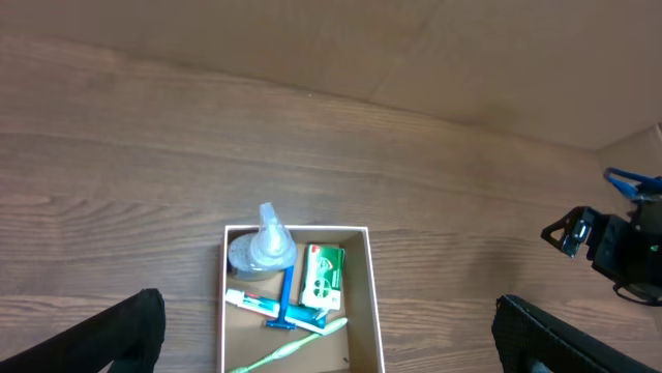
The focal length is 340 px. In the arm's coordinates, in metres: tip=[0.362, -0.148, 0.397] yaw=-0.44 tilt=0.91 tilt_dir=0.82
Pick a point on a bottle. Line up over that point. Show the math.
Bottle: at (263, 250)
Where the gripper would land: (223, 322)
Offset right in the image ~ 0.023 m
Offset up in the image ~ 0.068 m
Image right, in the arm's axes = (cos(yaw), sin(yaw)) = (cos(-0.44), sin(-0.44)) = (0.905, -0.426)
Image up, in the arm's axes = (-sin(yaw), cos(yaw)) = (0.426, 0.905)
Move = offset right * image right + offset up * image up = 0.023 * (0.905, -0.426) + 0.068 * (0.426, 0.905) = (0.050, 0.052) m
New position = tip + move = (0.362, -0.148) + (0.050, 0.052) = (0.412, -0.096) m
Distance to move = sqrt(0.050**2 + 0.052**2) = 0.072 m
Already lined up (within 0.02 m)? 0.072 >= 0.02, so no
